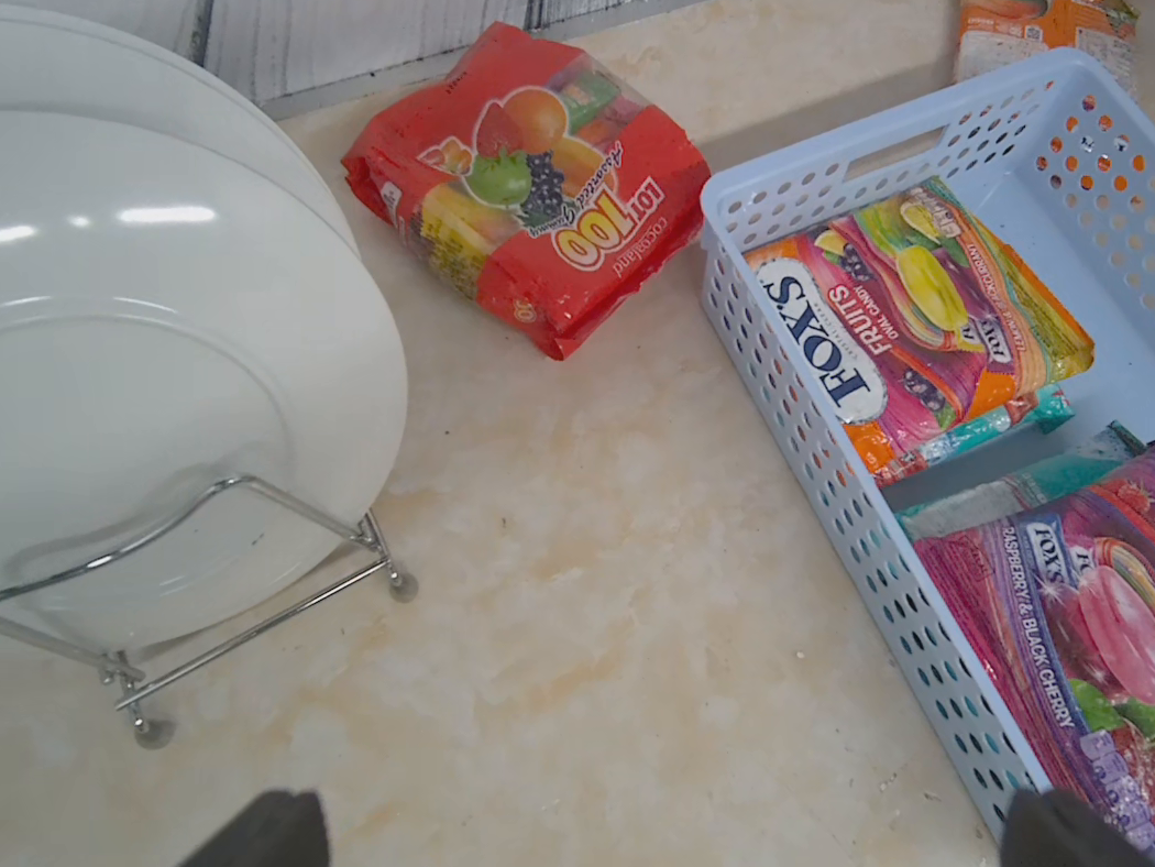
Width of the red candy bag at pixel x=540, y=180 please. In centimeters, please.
Close to 15.1 cm.
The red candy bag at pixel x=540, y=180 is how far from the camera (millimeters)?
Approximately 387 mm.
